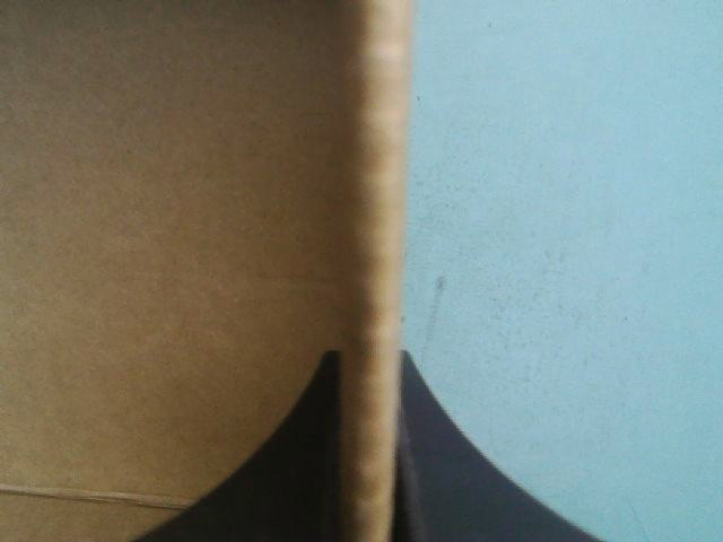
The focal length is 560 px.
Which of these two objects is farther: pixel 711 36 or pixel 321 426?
pixel 711 36

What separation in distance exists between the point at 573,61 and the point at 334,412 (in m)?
0.418

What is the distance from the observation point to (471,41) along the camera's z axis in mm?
438

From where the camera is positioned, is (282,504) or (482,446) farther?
(482,446)

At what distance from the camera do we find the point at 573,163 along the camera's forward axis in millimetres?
419

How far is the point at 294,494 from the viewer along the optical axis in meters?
0.069

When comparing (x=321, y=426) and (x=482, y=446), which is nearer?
(x=321, y=426)

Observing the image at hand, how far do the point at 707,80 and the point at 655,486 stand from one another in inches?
11.73

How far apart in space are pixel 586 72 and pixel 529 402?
0.252 m

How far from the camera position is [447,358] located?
0.385 metres

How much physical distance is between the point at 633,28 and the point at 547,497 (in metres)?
0.353

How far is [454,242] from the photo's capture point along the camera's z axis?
1.326 feet

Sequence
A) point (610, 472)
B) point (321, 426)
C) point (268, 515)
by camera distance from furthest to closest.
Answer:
point (610, 472) > point (321, 426) > point (268, 515)

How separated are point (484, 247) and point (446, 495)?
344 millimetres

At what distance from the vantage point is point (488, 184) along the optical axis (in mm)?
414

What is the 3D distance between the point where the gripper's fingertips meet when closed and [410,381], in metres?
0.022

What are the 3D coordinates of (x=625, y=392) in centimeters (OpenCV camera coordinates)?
(17.9, 10.0, 38.1)

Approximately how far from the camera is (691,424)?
0.376m

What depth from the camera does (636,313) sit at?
1.290 ft

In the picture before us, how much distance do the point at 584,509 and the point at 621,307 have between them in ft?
0.447

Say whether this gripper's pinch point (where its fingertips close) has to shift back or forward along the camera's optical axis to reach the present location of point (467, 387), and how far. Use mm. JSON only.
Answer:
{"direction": "forward", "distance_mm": 258}

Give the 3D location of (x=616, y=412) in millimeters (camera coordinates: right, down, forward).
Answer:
(172, 113, 378)

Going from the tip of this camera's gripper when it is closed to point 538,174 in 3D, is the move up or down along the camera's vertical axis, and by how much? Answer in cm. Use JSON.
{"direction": "up", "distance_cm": 8.5}

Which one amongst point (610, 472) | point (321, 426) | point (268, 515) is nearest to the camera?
point (268, 515)

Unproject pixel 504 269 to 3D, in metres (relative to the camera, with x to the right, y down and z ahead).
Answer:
(0.103, 0.018, 0.400)

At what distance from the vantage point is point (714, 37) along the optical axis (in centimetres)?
43.5

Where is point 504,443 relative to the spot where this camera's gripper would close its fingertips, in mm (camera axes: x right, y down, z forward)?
(94, 100, 250)
